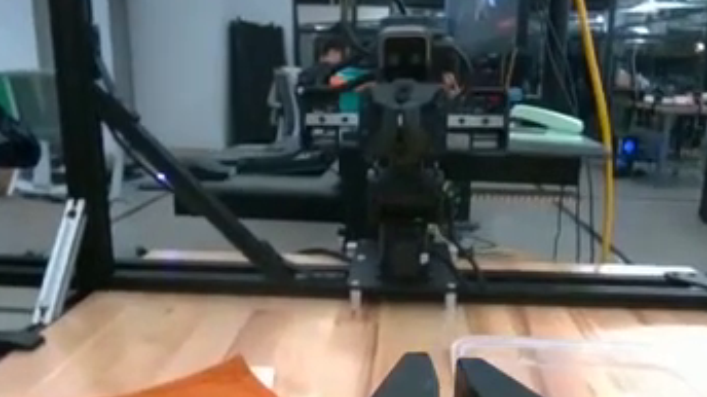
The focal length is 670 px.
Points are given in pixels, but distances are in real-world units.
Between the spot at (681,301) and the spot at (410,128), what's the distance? approx. 41.2 cm
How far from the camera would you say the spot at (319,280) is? approx. 77.6 cm
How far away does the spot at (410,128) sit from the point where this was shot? approx. 58.2 cm
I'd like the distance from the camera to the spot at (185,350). approx. 61.5 cm
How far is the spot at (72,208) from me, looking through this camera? approx. 76.8 cm
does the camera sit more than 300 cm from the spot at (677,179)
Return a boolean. true
